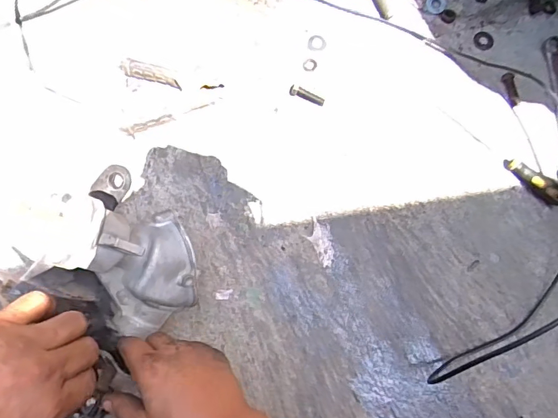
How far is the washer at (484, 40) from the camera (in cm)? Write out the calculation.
Endpoints: (473, 40), (493, 40)
True span ≈ 2.9 cm
Span in the image = 493 − 473 = 20 px
Focal length ≈ 440 px
Depth = focal length × true span / span in the image = 440 × 2.9 / 20 = 63.8 cm
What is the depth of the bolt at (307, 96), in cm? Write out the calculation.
Endpoints: (289, 89), (324, 101)
True span ≈ 4.9 cm
Span in the image = √((324 − 289)² + (101 − 89)²) = 37 px
Depth = focal length × true span / span in the image = 440 × 4.9 / 37 = 58.3 cm
